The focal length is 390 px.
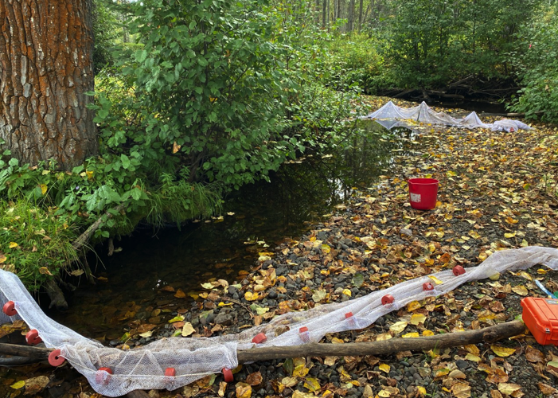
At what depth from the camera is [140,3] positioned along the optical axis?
404cm

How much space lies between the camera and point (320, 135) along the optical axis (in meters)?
8.05

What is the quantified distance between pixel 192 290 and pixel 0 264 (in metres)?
1.63

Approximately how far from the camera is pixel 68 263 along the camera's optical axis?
3.62m

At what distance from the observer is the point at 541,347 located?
2.64 m

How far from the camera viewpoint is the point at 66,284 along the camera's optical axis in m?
3.66

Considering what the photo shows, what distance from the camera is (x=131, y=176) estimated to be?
4.39m

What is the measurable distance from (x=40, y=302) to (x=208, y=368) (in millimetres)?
1925

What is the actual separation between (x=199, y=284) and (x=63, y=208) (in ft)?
5.17

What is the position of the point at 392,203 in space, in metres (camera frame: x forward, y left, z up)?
(5.49, -1.56, -0.06)

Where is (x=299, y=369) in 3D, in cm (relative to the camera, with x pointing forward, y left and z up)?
(257, -13, -109)

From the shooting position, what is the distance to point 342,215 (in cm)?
526

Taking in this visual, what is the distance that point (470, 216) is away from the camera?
4.91 metres

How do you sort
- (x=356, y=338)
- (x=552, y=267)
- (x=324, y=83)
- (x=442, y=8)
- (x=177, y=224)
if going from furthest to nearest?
(x=442, y=8) → (x=324, y=83) → (x=177, y=224) → (x=552, y=267) → (x=356, y=338)

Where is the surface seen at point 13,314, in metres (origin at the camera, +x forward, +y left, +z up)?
(2.80, 1.93, -0.83)

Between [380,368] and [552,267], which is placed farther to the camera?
[552,267]

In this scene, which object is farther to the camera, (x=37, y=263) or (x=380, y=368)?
(x=37, y=263)

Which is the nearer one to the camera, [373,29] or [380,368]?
[380,368]

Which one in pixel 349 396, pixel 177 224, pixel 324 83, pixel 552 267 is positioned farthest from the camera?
pixel 324 83

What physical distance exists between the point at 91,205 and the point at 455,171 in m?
5.71

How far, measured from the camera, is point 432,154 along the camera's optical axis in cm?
798

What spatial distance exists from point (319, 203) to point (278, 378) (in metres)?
3.45

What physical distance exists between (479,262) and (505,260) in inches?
13.1
